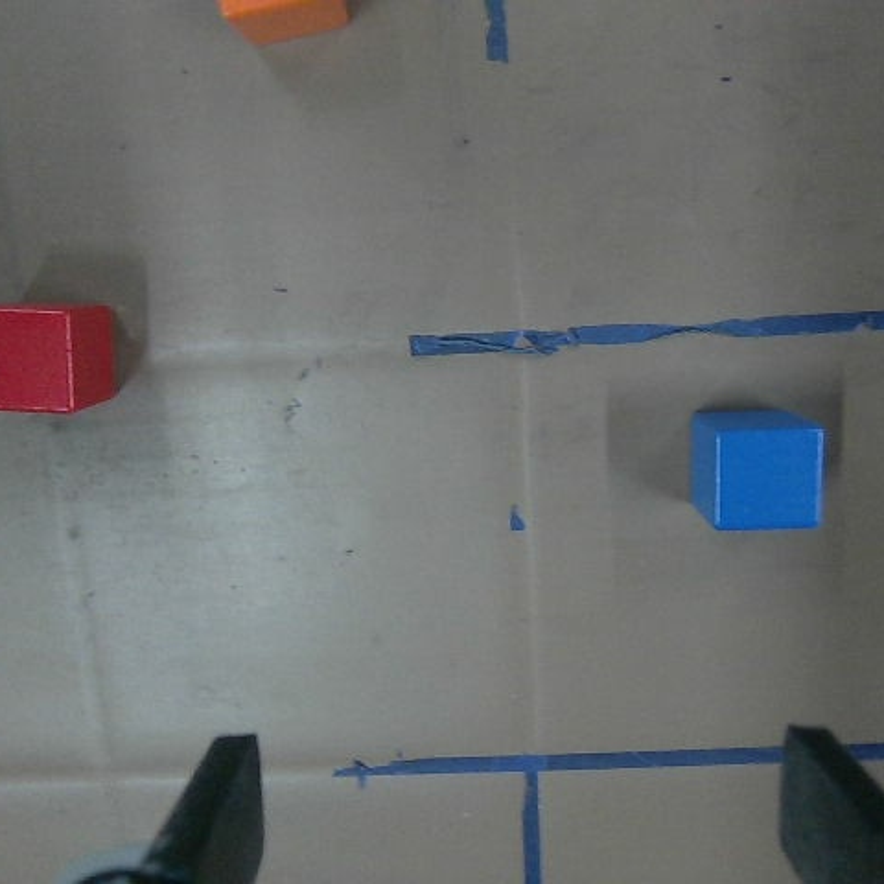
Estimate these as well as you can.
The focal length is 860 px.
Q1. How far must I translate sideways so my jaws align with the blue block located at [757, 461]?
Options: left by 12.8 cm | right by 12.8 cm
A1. right by 12.8 cm

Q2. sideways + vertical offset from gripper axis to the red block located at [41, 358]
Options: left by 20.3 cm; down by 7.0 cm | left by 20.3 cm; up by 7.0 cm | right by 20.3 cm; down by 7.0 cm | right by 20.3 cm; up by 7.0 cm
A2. left by 20.3 cm; up by 7.0 cm

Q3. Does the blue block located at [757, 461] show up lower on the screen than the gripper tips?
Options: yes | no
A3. no

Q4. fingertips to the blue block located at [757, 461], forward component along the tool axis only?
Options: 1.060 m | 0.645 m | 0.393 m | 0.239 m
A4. 0.239 m

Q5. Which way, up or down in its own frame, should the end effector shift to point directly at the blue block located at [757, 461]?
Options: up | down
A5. up

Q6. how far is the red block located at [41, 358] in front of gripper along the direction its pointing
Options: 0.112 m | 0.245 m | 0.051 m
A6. 0.245 m

